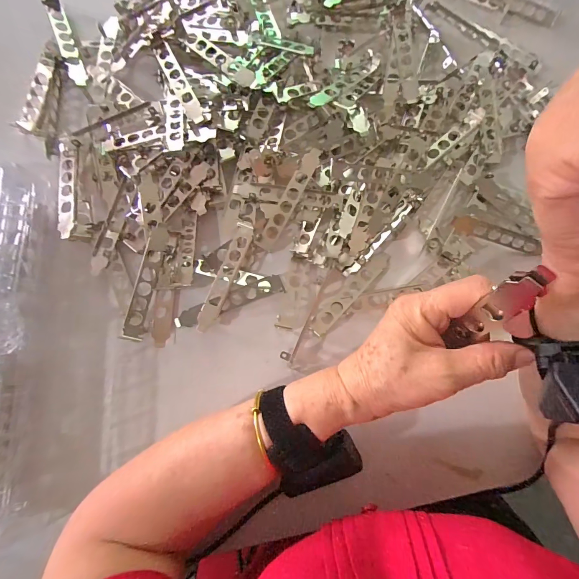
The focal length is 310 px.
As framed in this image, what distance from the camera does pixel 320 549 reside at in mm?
214

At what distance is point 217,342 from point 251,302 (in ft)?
0.183

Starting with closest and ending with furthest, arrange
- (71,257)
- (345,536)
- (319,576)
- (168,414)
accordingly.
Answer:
(319,576) < (345,536) < (168,414) < (71,257)

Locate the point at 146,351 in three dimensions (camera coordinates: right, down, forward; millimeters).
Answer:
(-150, 66, 330)

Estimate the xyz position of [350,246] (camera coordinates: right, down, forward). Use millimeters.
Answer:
(68, -47, 338)

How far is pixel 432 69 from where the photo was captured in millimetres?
389

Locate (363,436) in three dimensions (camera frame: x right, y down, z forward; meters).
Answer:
(0.076, 0.150, 0.308)

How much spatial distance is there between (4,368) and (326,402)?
293 millimetres

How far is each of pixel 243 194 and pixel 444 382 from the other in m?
0.268

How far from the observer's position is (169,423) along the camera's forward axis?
0.313 meters

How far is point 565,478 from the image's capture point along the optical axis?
0.247m

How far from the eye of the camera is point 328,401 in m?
0.225

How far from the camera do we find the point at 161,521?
216 millimetres

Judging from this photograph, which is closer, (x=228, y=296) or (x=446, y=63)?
(x=228, y=296)

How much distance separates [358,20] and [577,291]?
0.421m

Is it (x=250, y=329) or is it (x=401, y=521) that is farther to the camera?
(x=250, y=329)

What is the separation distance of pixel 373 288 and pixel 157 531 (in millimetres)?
277

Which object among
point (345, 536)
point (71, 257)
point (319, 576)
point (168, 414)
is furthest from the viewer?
point (71, 257)

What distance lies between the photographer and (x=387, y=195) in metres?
0.342

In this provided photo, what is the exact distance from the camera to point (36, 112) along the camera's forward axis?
38.2 centimetres

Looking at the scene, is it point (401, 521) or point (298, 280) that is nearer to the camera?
point (401, 521)

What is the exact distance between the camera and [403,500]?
0.988ft

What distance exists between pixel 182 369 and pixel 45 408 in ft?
0.441
